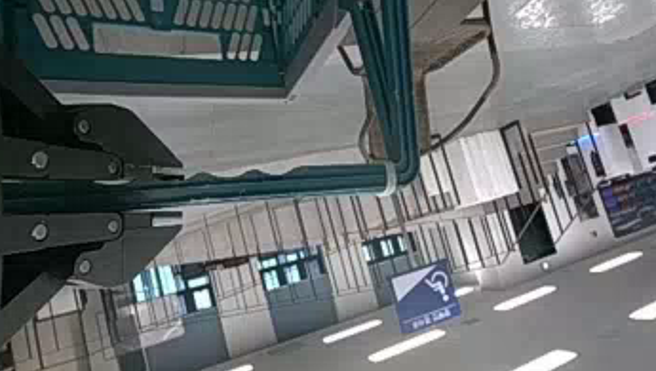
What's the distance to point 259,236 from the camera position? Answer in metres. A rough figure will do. Point 259,236 sits about 4.8 meters away.
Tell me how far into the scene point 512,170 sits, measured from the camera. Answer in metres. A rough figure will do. Point 512,170 sits about 5.4 meters away.
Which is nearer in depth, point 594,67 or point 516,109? Point 594,67 is in front.
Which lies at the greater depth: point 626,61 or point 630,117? The farther one is point 630,117.
